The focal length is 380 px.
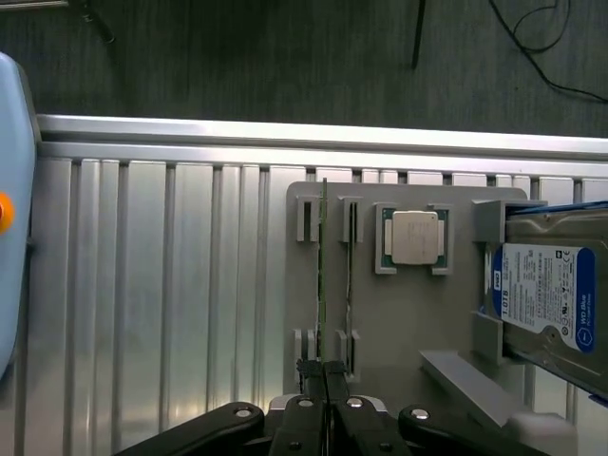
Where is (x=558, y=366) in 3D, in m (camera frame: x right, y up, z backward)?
(0.156, -0.082, -0.227)

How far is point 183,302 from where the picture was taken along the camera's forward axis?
1.039ft

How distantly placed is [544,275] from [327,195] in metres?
0.165

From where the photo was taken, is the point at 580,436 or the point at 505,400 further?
the point at 580,436

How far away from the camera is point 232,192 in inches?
12.60

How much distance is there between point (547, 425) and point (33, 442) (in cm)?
37.8

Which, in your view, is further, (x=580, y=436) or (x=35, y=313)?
(x=580, y=436)

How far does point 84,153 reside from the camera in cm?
31.2

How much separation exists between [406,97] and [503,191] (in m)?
0.957

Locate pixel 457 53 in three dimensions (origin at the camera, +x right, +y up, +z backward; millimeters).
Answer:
(497, 577, -1196)

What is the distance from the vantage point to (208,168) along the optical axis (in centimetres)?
31.8

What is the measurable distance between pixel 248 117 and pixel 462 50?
722 millimetres

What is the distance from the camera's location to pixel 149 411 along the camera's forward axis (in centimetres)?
31.5

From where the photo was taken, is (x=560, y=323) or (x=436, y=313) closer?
(x=560, y=323)

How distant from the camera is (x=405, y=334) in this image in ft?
1.032

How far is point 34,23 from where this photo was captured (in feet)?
3.687

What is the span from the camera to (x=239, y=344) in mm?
318
